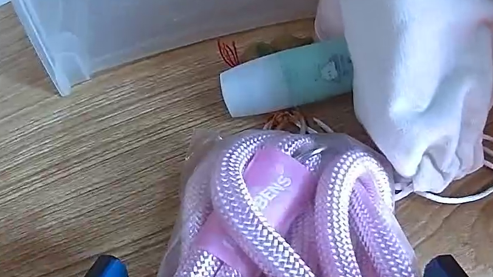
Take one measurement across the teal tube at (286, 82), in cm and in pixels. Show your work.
Actual size ≈ 2.5 cm
Endpoints: (279, 52), (293, 107)
Apparent size = √((293 - 279)² + (107 - 52)²) = 57 px
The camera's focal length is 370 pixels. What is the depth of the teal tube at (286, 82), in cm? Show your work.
Depth = focal length · actual size / apparent size = 370 · 2.5 / 57 = 16.2 cm
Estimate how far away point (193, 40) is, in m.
0.194
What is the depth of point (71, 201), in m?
0.145
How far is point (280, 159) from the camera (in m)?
0.127
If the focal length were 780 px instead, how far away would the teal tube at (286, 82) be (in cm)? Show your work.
Depth = focal length · actual size / apparent size = 780 · 2.5 / 57 = 34.2 cm
